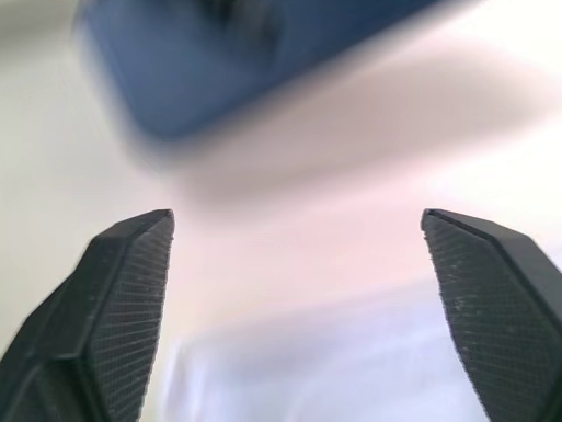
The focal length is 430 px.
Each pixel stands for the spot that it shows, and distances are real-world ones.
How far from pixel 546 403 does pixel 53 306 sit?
0.235 ft

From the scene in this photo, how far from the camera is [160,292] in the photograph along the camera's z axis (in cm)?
8.9

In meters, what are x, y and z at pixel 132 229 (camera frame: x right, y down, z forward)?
(-0.028, 0.003, 0.080)

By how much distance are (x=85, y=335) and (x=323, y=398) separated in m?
0.11

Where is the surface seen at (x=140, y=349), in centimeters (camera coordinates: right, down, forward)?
(-2.5, 2.4, 7.5)

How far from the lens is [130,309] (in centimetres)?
7.1

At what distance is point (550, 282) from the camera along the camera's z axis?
68mm

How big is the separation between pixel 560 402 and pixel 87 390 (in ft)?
0.21

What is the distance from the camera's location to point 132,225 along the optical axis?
3.38 inches

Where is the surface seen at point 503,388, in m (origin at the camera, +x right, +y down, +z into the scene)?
(0.036, 0.028, 0.072)

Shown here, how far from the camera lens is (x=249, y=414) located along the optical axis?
0.14 m

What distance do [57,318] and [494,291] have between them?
0.225 ft

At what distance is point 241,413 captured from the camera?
14.4 centimetres

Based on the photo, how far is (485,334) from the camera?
7.7 cm

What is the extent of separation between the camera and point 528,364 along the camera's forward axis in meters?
0.07

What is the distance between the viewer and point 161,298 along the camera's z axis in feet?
0.30

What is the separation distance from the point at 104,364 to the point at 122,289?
0.037 ft
